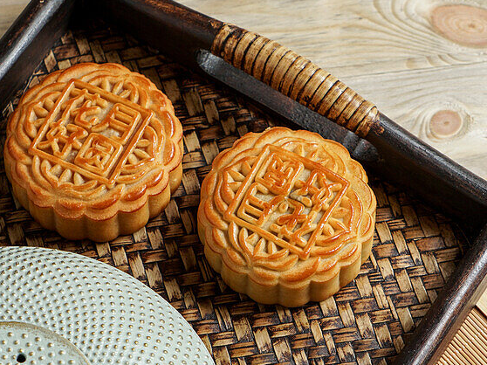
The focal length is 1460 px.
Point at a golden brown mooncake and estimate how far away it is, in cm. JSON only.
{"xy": [286, 216], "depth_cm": 57.4}
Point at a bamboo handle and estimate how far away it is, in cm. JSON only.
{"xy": [296, 78], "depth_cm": 59.9}
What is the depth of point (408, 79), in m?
0.689
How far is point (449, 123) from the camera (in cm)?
68.0
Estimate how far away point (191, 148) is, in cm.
61.5
